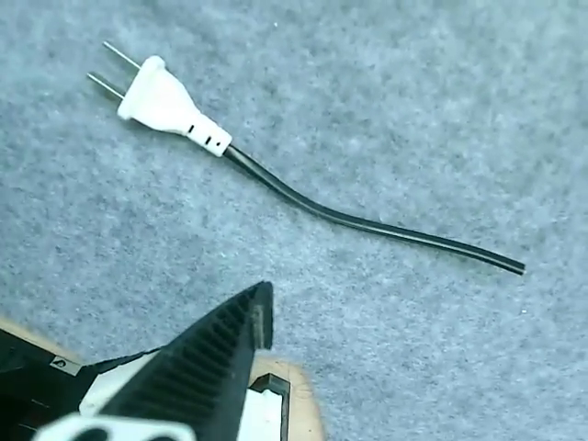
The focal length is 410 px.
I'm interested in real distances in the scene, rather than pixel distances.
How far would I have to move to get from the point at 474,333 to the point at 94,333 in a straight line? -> 0.179 meters
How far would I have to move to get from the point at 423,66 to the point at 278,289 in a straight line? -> 0.107 meters
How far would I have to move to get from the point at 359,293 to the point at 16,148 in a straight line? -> 0.150 meters
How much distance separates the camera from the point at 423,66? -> 0.148 meters
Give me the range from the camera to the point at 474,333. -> 0.197 meters
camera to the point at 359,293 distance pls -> 0.188 meters
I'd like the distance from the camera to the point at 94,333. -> 0.194 meters
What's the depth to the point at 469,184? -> 0.166 meters
